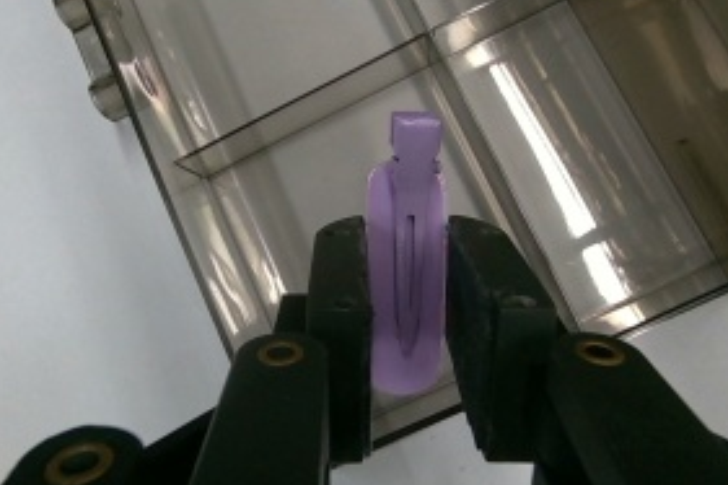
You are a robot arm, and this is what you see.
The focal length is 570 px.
(1) depth of the purple hair clip
A rough figure will do. Write numbers in words.
Solution: Ninety-two millimetres
(2) How wide does the purple hair clip measure? A rough figure will do. Write numbers in words.
Solution: Twelve millimetres
(3) Compute the real length of the purple hair clip. A rough figure will do. Write numbers in words.
Solution: Forty-seven millimetres
